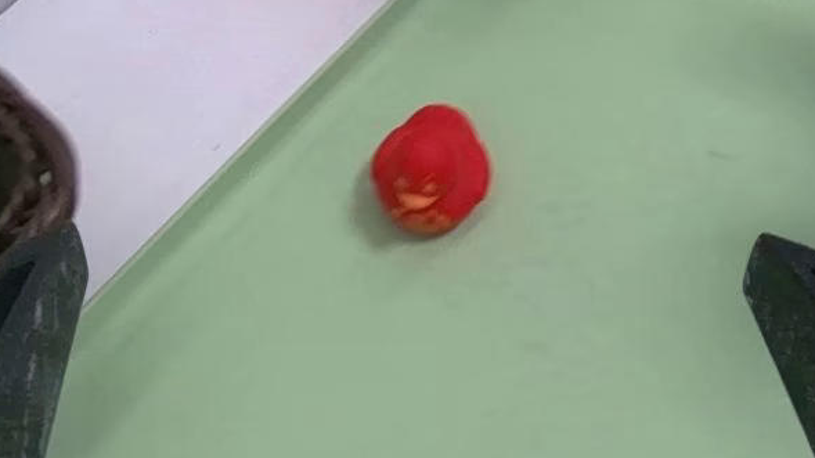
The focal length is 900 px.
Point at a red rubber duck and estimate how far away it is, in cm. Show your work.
Location: (431, 161)
Edge pixels: (386, 210), (475, 135)
Size in pixels = √((475 - 386)² + (210 - 135)²) = 116 px
Real size ≈ 4.5 cm
Distance from the camera = focal length × real size / size in pixels = 900 × 4.5 / 116 = 34.9 cm
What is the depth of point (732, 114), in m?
0.361
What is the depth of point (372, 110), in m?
0.382
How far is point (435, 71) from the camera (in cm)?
38.8
